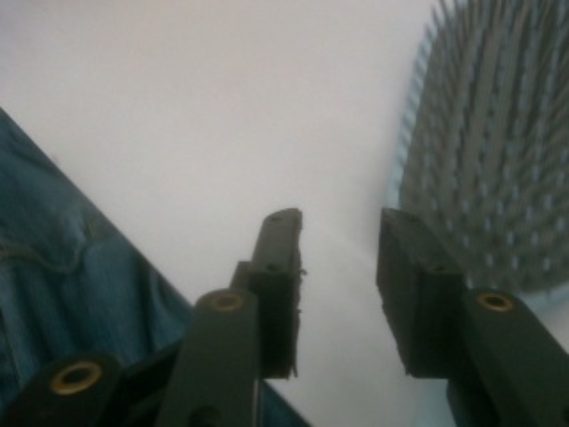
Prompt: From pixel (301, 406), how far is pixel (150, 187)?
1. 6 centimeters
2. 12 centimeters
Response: 2

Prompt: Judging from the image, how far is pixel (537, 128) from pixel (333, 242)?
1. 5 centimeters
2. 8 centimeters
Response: 2

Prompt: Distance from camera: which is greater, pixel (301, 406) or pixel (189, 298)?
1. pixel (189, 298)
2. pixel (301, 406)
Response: 1

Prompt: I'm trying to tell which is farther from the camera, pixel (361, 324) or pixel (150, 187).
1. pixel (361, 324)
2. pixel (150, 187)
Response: 2

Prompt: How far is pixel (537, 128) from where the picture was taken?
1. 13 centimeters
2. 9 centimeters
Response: 1

